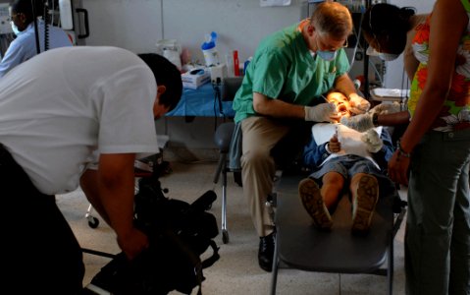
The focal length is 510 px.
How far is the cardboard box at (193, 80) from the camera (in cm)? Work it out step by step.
Endpoints: (181, 78), (209, 78)
True span ≈ 17.8 cm
Span in the image = 209 − 181 = 28 px
Distance = focal length × true span ÷ span in the image = 510 × 17.8 ÷ 28 = 324.2 cm
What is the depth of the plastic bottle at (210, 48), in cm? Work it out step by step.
Endpoints: (208, 33), (210, 66)
True span ≈ 22.3 cm
Span in the image = √((210 − 208)² + (66 − 33)²) = 33 px
Distance = focal length × true span ÷ span in the image = 510 × 22.3 ÷ 33 = 344.6 cm
